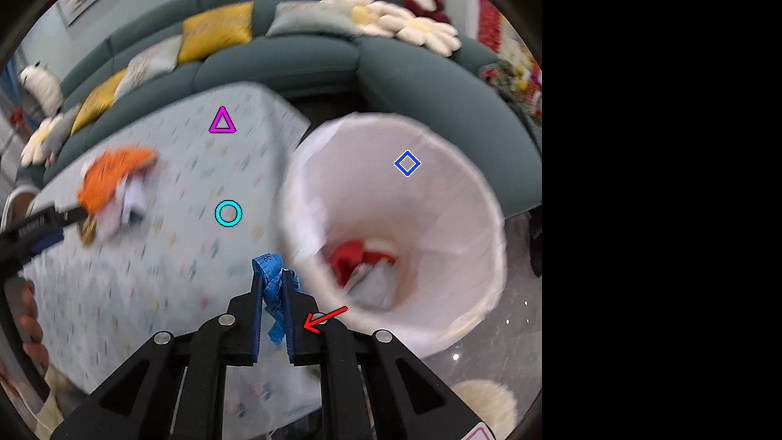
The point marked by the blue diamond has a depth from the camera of 238 mm.
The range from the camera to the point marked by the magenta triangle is 302 mm.
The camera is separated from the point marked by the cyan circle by 210 mm.
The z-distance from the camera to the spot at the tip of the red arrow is 76 mm.
